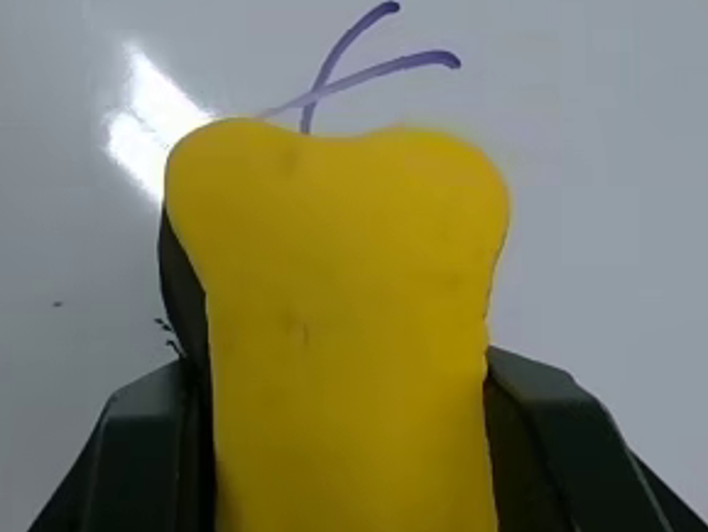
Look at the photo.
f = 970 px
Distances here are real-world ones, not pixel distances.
- Straight-line distance, the point at (618, 317) to the point at (527, 87)? Reply in plain English.
- The actual distance between the point at (618, 317) and the point at (527, 87) is close to 0.041 metres.
- distance camera the point at (380, 185)
Reply in plain English.
- Relative to the camera, the point at (380, 185) sits at a depth of 0.097 metres.
- What's the distance to the eraser @ (351, 452) from the camera position? Reply in plain English.
- The distance between the lens and the eraser @ (351, 452) is 0.084 metres.
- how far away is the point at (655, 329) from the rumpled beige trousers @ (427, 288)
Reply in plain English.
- I don't see the rumpled beige trousers anywhere in the frame.
